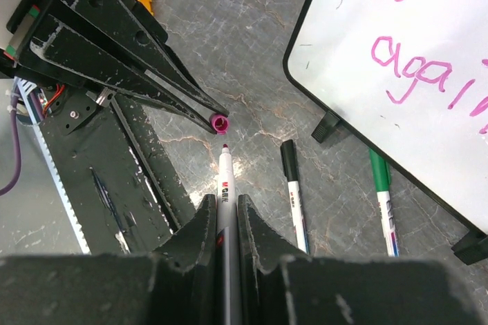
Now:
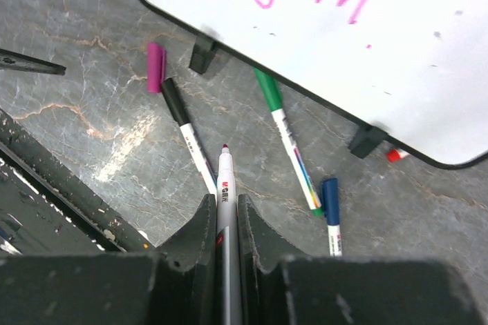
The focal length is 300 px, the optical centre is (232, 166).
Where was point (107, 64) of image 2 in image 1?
[243, 116]
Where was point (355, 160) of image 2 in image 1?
[458, 264]
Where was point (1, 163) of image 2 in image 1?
[139, 171]
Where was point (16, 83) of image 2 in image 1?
[171, 115]
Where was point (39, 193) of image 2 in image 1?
[157, 202]
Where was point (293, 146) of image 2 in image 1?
[391, 230]
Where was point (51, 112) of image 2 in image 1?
[188, 143]
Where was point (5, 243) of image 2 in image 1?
[119, 233]
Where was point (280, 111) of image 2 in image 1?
[386, 193]
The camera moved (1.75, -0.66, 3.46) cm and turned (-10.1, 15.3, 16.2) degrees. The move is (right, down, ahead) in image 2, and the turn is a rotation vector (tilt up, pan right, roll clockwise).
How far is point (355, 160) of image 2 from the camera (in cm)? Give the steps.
Match in image 1: (458, 264)
Lens distortion: small
With the camera's turn undone = (458, 264) rotated by (10.1, -15.3, -16.2) degrees = (357, 154)
Parallax in y = 154 − 160 = -6 px, too small to triangulate
Estimated depth ≈ 26.3 cm
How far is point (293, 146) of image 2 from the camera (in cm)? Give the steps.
Match in image 1: (391, 230)
Lens distortion: small
With the camera's turn undone = (391, 230) rotated by (10.1, -15.3, -16.2) degrees = (302, 142)
Parallax in x = 302 − 293 = 9 px, too small to triangulate
Estimated depth ≈ 25.6 cm
